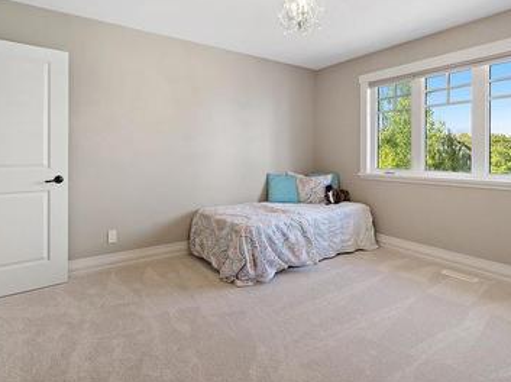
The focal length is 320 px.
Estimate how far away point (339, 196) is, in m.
3.94
